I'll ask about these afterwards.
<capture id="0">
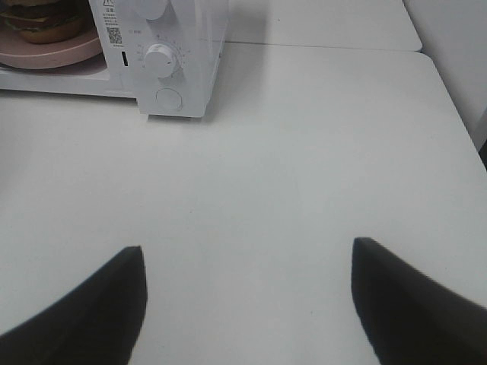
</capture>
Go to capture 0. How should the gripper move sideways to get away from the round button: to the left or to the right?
Right
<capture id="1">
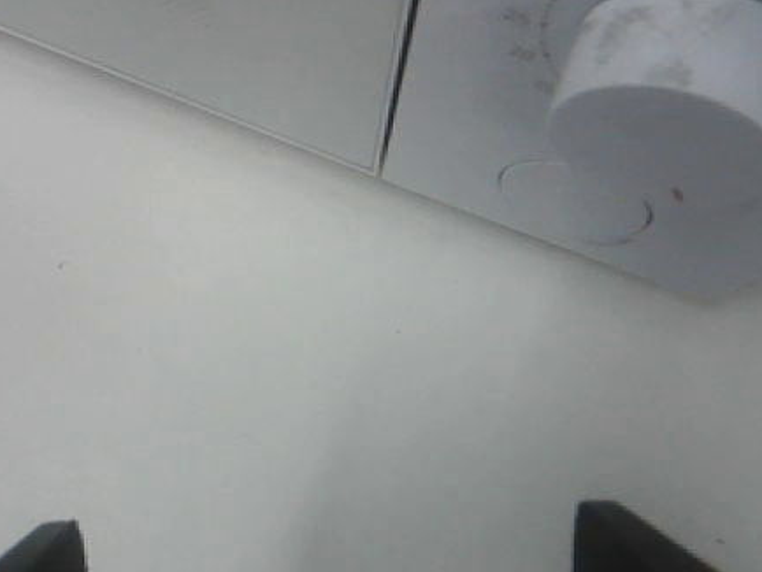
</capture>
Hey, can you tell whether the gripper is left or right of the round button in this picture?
Left
